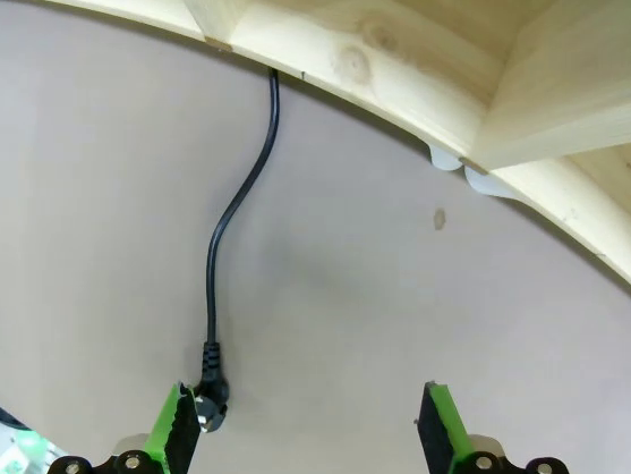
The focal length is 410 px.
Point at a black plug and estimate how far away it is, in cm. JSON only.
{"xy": [213, 389], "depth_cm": 31.8}
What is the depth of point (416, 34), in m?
0.226
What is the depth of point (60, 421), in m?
0.345
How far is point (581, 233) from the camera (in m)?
0.238
